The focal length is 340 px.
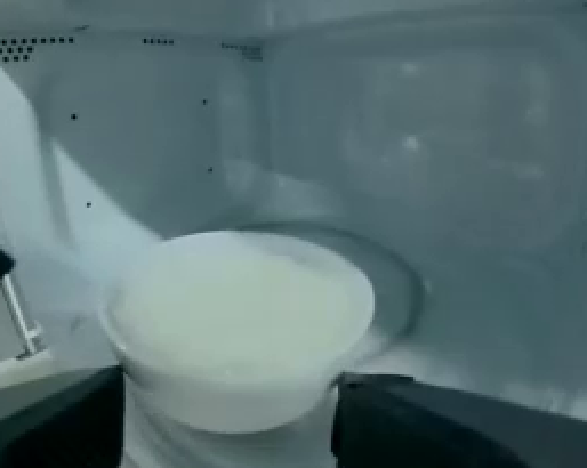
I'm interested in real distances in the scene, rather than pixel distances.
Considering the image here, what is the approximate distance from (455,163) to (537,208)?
2.60 inches

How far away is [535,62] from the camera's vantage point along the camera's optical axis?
0.640ft

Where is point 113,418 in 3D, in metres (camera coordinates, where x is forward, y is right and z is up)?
(0.081, -0.047, -0.052)

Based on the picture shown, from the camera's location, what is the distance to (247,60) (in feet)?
0.97

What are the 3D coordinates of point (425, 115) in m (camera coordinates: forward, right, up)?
(0.251, 0.102, 0.088)

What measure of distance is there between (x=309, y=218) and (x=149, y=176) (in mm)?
148

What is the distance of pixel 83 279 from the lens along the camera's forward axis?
0.20 meters

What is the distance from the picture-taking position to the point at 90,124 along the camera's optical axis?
19.8 cm

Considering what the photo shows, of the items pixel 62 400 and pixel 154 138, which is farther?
pixel 154 138

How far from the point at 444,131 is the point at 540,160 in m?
0.07

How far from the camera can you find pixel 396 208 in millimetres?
284

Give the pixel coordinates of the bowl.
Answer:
[236,323]

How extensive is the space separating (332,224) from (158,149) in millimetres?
162

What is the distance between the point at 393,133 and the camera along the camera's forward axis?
270 millimetres

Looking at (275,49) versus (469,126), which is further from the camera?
(275,49)

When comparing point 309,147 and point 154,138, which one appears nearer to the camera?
point 154,138

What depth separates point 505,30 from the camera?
199 millimetres

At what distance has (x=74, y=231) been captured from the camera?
20.2cm
